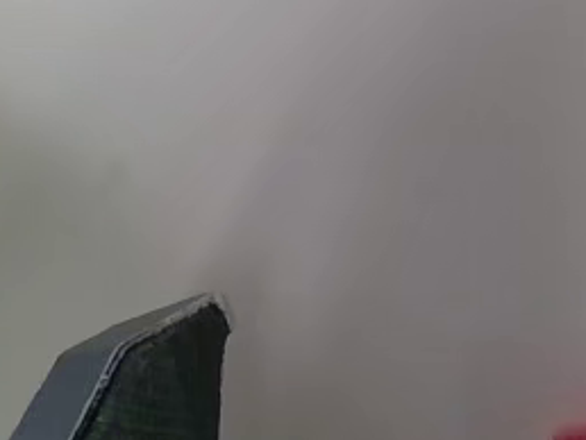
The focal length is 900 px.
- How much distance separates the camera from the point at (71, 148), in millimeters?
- about 155 mm
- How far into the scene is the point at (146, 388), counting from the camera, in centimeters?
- about 8.2 cm
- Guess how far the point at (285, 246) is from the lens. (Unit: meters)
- about 0.143 m
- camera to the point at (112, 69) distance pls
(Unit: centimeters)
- about 16.0 cm
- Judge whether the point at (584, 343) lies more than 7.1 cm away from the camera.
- yep
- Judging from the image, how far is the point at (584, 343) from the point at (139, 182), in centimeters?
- about 7.5 cm
